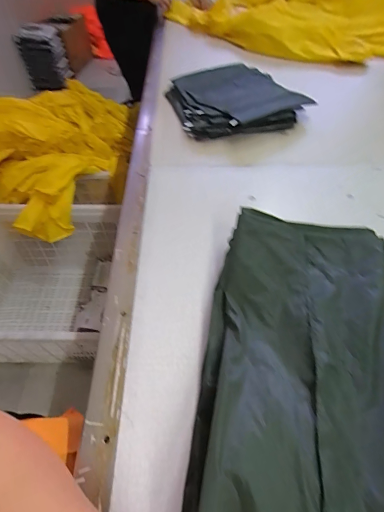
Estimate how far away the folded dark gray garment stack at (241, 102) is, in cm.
93.3
